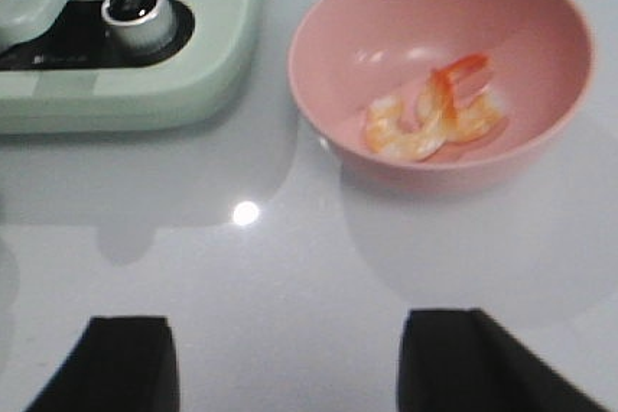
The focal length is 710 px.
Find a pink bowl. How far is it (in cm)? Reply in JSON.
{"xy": [405, 18], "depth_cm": 36.5}
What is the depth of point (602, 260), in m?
0.31
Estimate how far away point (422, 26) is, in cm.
36.6
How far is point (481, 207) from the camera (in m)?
0.33
